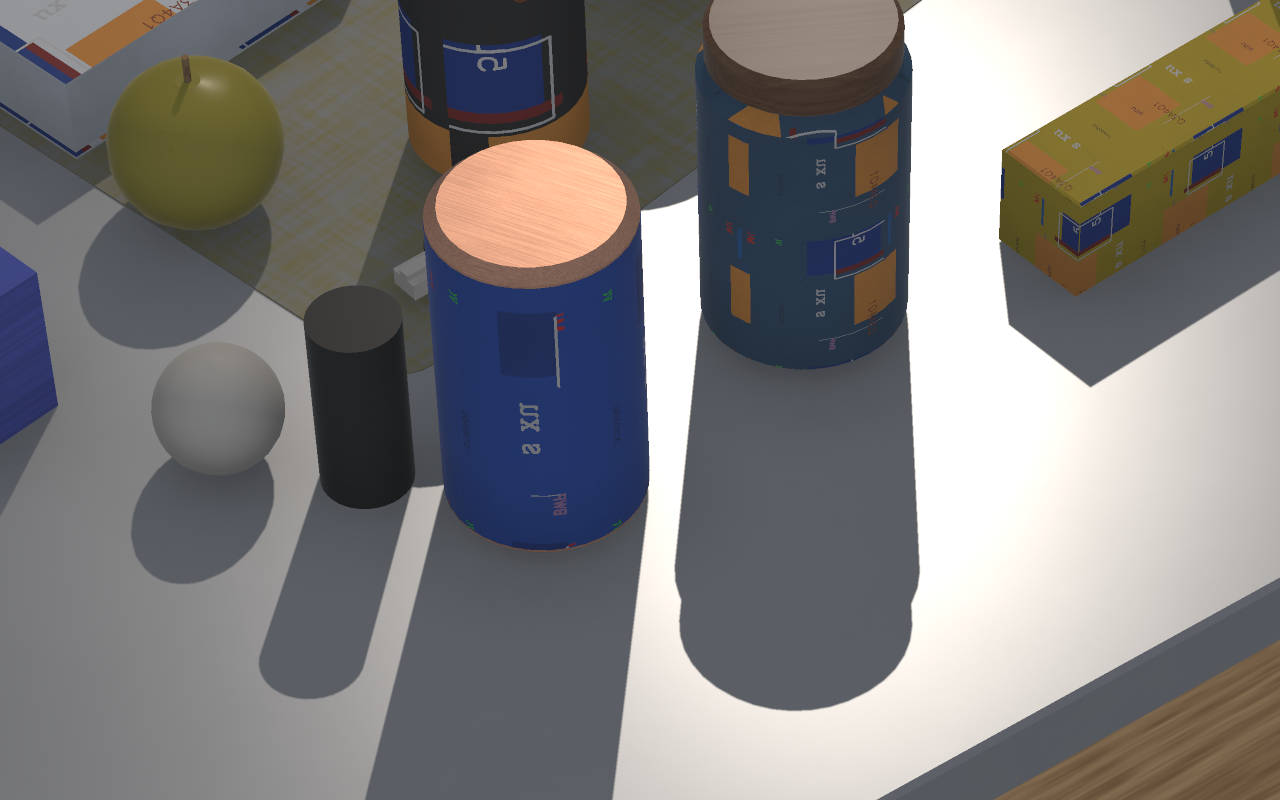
**I want to know how far the cylinder near (360, 396) is from the camera.**
Estimated at 1.44 meters.

**Need depth of the jar near (804, 177) from the camera.**
Approximately 1.45 meters.

**How far away from the viewer does pixel (903, 1) sit?**
Estimated at 1.65 meters.

**What distance is there between pixel (903, 1) and the cylinder near (360, 396)?**
Approximately 0.31 meters.

**What is the depth value of the can near (538, 344)?**
Somewhere near 1.39 meters.

**what's the real distance pixel (846, 42) to the ball near (218, 408)**
It's about 0.23 meters.

